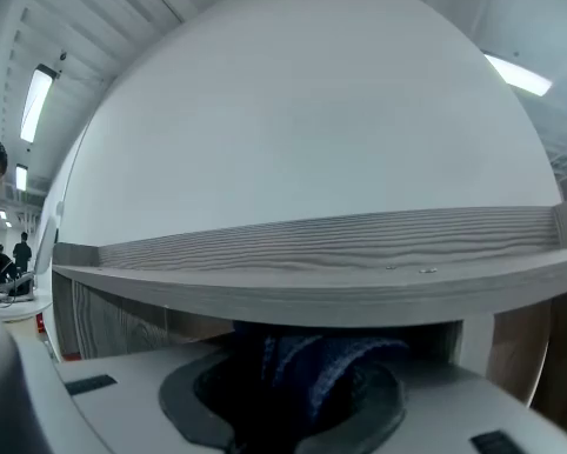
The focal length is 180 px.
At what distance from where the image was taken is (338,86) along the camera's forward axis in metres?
0.220

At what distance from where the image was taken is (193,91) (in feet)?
1.126

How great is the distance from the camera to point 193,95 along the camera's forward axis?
1.103 ft

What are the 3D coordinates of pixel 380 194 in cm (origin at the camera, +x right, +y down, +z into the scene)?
(10.2, -3.6, 17.4)

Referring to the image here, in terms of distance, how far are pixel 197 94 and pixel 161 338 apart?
1.584 ft

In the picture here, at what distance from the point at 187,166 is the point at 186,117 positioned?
0.460 feet

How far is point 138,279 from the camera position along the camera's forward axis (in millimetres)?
86

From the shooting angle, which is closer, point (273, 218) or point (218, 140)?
point (273, 218)

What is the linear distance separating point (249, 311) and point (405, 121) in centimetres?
26.0

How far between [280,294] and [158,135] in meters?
0.480

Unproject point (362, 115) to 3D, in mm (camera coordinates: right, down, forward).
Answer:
(99, -144, 199)

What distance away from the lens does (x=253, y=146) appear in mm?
240

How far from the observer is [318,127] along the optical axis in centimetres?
21.4

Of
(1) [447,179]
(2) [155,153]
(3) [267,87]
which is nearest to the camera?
(1) [447,179]

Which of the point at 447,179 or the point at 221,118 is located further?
the point at 221,118

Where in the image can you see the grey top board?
[327, 282]

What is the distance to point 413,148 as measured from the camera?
17.1cm

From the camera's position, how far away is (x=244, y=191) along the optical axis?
229mm

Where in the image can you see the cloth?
(321, 374)
